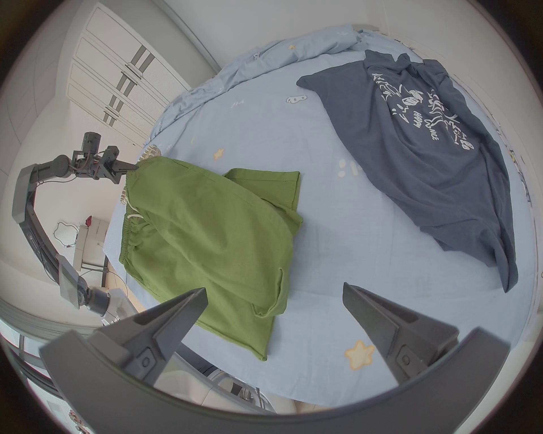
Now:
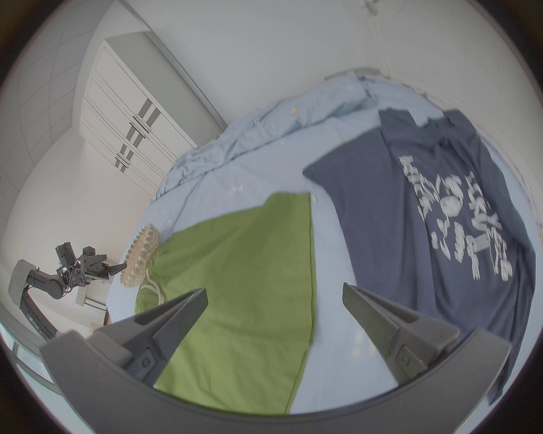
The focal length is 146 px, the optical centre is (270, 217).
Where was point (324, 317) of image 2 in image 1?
[313, 154]
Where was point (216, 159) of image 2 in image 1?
[215, 89]
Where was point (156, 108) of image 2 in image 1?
[150, 54]
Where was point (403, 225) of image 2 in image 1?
[370, 103]
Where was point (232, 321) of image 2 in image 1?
[236, 173]
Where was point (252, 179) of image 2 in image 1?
[253, 95]
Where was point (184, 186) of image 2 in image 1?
[182, 118]
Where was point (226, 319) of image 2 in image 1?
[232, 172]
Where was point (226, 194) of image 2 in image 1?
[228, 108]
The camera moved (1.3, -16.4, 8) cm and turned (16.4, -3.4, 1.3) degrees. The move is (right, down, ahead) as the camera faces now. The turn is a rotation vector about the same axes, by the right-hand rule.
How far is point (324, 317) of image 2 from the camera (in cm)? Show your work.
Match in image 1: (313, 154)
Lens distortion: too large to triangulate
Depth ≈ 15.7 cm
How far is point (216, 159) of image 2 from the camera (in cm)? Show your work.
Match in image 1: (215, 89)
Lens distortion: too large to triangulate
Depth ≈ 63.3 cm
